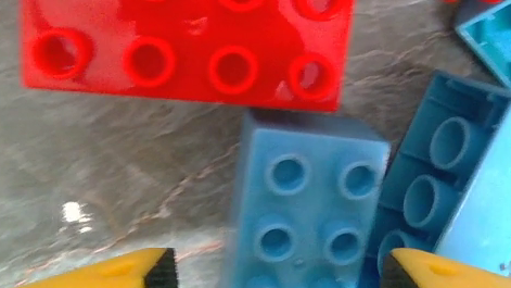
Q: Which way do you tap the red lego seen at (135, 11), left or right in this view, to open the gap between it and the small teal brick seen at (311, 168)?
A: left
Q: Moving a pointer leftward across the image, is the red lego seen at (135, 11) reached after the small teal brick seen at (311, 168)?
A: yes
